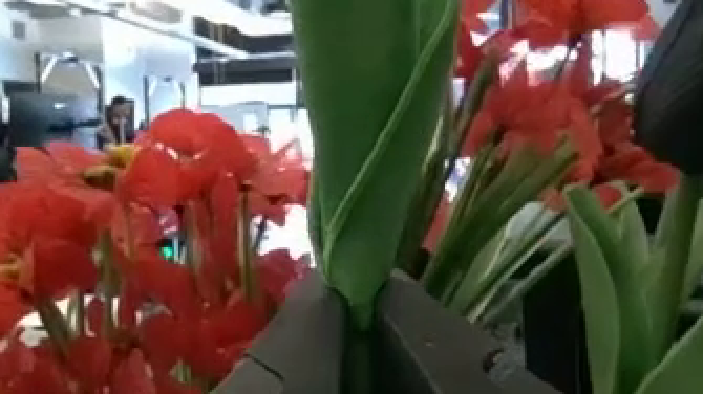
Prompt: What depth does the camera see point <374, 110> at, in cm? A rough figure will do. Answer in JSON.
Response: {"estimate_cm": 10}

Prompt: For this image, determine the depth of point <240, 51>. Measure in cm. A rough figure will do. Answer in JSON.
Response: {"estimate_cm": 517}

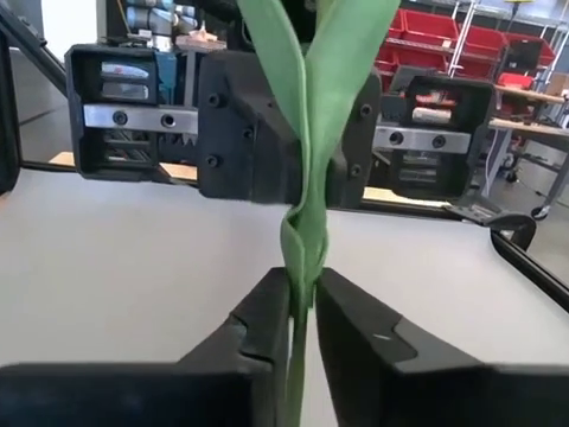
Prompt: What depth does the camera see point <10, 291> at, in cm? A rough figure will do. Answer in JSON.
Response: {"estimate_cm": 33}

Prompt: For this image, determine the depth of point <366, 403>. Measure in cm. A rough figure will do. Answer in JSON.
Response: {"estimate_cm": 7}

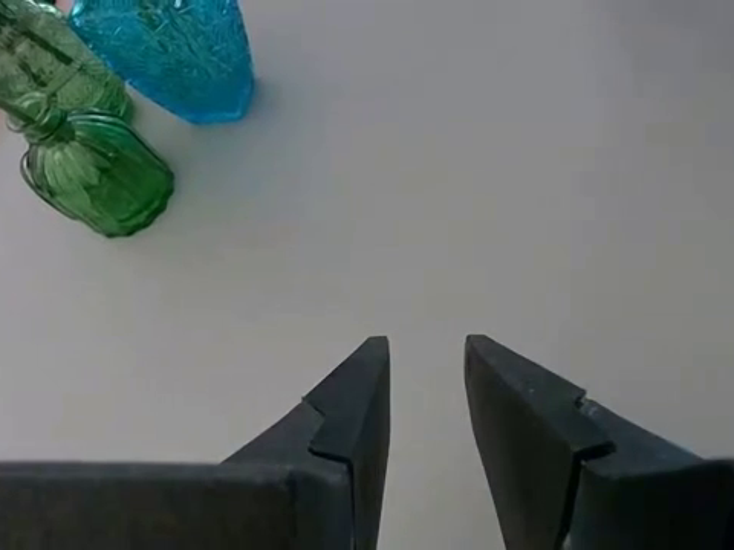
Prompt: What depth does the camera see point <165, 229> at, in cm? A rough figure will do. Answer in JSON.
Response: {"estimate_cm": 32}

Prompt: For this image, determine the depth of point <280, 367>. Measure in cm. A rough figure will do. Answer in JSON.
Response: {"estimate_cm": 26}

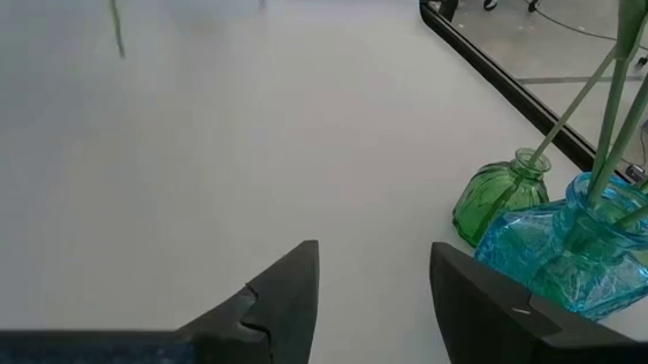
Prompt: What depth does the camera see point <574, 44> at, in cm? A rough figure will do. Answer in JSON.
Response: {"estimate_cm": 320}

Prompt: For this image, determine the depth of point <448, 363>. Measure in cm. A rough figure will do. Answer in JSON.
Response: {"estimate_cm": 23}

